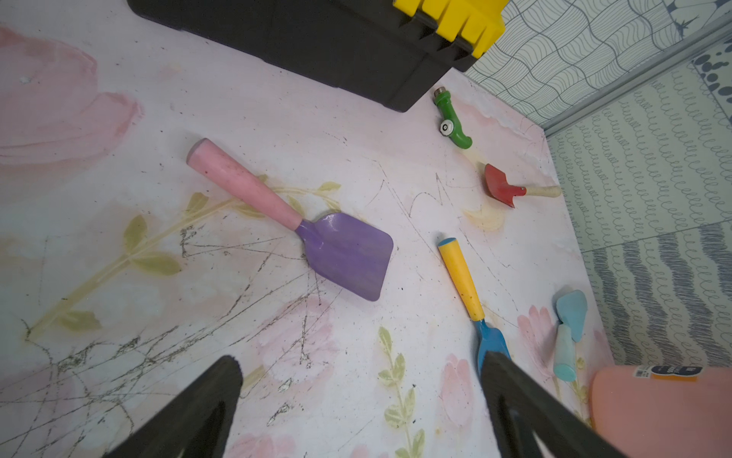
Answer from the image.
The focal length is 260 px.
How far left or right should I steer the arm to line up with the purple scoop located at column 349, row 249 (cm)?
Left by 1.2 cm.

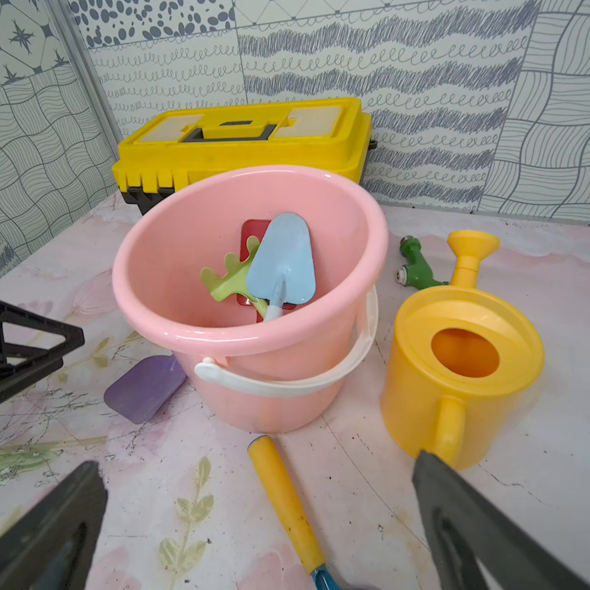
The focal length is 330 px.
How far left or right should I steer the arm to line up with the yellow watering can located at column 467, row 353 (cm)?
Right by 16.1 cm.

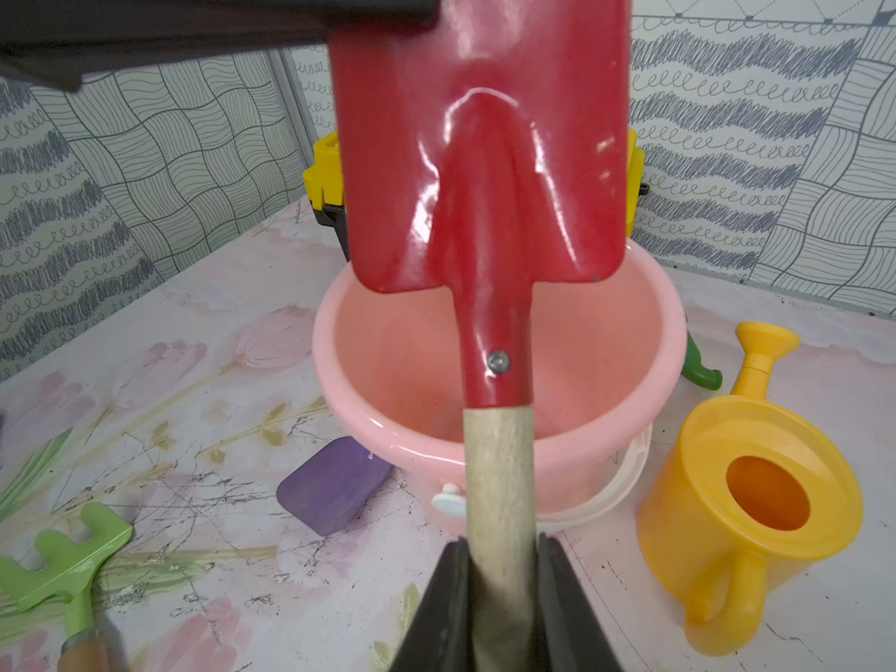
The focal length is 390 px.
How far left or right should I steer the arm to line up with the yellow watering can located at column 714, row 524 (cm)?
Right by 11.8 cm.

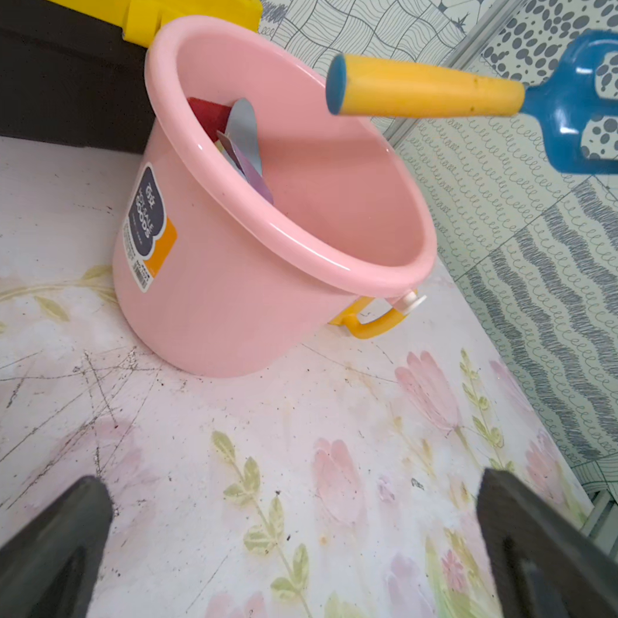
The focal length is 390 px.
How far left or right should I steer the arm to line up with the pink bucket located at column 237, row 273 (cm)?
Left by 3.1 cm.

